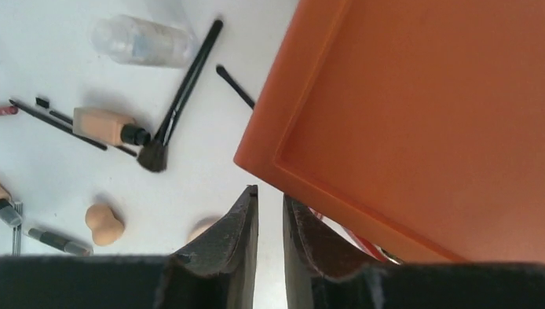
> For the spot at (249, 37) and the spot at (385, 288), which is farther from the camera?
the spot at (249, 37)
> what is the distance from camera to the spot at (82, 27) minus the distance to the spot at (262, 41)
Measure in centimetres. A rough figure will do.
7 cm
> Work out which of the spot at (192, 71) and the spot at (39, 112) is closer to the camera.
the spot at (192, 71)
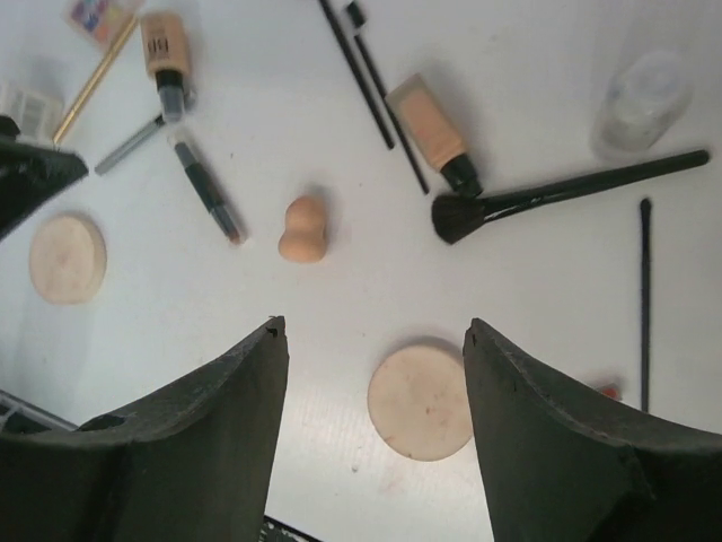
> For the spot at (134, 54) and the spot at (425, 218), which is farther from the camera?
the spot at (134, 54)
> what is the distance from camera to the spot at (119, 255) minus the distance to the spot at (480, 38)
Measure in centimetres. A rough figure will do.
12 cm
